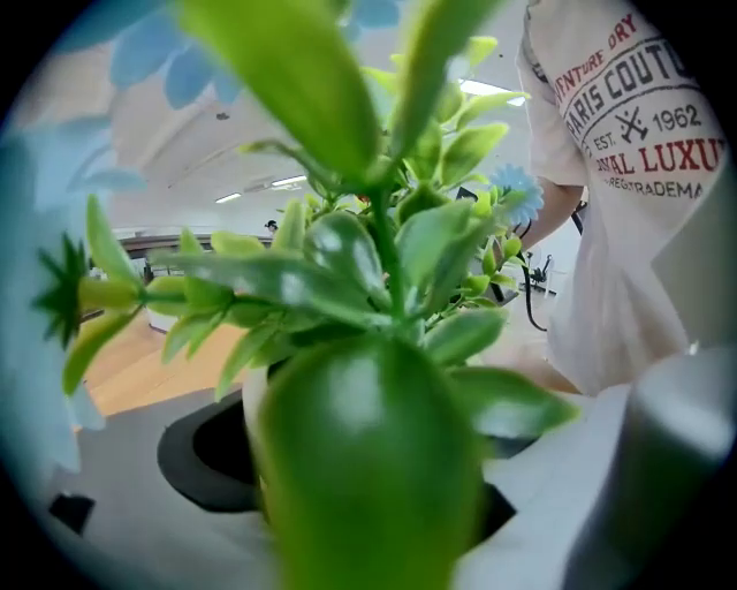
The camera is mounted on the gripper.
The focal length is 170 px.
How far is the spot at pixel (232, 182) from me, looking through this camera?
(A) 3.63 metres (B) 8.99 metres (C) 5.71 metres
A
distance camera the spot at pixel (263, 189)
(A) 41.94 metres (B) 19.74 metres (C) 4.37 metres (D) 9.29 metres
C
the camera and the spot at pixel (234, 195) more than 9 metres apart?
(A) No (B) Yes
A
